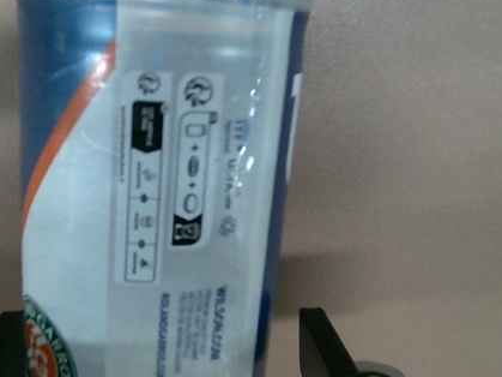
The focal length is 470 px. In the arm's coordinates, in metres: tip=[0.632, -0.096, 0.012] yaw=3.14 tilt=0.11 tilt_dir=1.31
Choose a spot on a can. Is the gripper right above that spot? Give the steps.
Can: at (156, 159)
Spot straight below the gripper: (166, 300)
Error right in the image ≈ 0.005 m, after correcting for the viewing angle (in raw pixels, the point is left of the landing spot)
Error up in the image ≈ 0.071 m
Image right, in the arm's axes = (cos(yaw), sin(yaw)) = (cos(3.14), sin(3.14)) = (-1.000, 0.002)
Image up, in the arm's axes = (-sin(yaw), cos(yaw)) = (-0.002, -1.000)
Move = error right × image right + error up × image up = 0.005 × (-1.000, 0.002) + 0.071 × (-0.002, -1.000) = (-0.005, -0.071) m
Target = tip + move = (0.632, -0.096) + (-0.005, -0.071) = (0.627, -0.167) m
Distance to move = √((-0.005)² + (-0.071)²) = 0.071 m
Lined up (within 0.02 m)? 0.071 ≥ 0.02, so no
